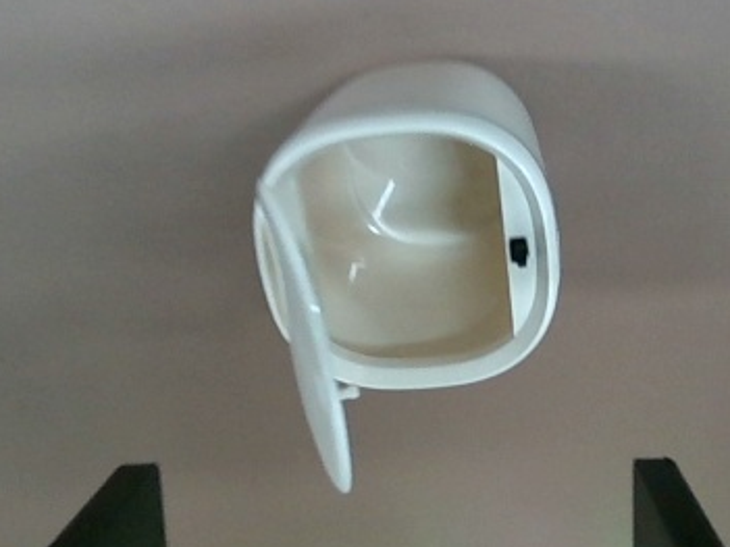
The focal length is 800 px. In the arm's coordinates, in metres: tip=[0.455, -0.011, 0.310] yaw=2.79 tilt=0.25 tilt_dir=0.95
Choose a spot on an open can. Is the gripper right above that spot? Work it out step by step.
Open can: at (406, 250)
Where the gripper would land: (471, 100)
Gap right in the picture ≈ -0.045 m
Gap up in the picture ≈ -0.112 m
Picture right, in the arm's axes = (cos(yaw), sin(yaw)) = (cos(2.79), sin(2.79)) = (-0.939, 0.344)
Picture up, in the arm's axes = (-sin(yaw), cos(yaw)) = (-0.344, -0.939)
Move = gap right × picture right + gap up × picture up = -0.045 × (-0.939, 0.344) + (-0.112) × (-0.344, -0.939) = (0.081, 0.090) m
Target = tip + move = (0.455, -0.011) + (0.081, 0.090) = (0.536, 0.079) m
Length of the move = √(0.081² + 0.090²) = 0.121 m
Lined up (within 0.02 m)? 0.121 ≥ 0.02, so no
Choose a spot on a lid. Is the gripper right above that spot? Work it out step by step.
Lid: at (315, 387)
Where the gripper would land: (471, 100)
Gap right in the picture ≈ -0.061 m
Gap up in the picture ≈ -0.093 m
Picture right, in the arm's axes = (cos(yaw), sin(yaw)) = (cos(2.79), sin(2.79)) = (-0.939, 0.344)
Picture up, in the arm's axes = (-sin(yaw), cos(yaw)) = (-0.344, -0.939)
Move = gap right × picture right + gap up × picture up = -0.061 × (-0.939, 0.344) + (-0.093) × (-0.344, -0.939) = (0.089, 0.066) m
Target = tip + move = (0.455, -0.011) + (0.089, 0.066) = (0.544, 0.055) m
Length of the move = √(0.089² + 0.066²) = 0.111 m
Lined up (within 0.02 m)? 0.111 ≥ 0.02, so no
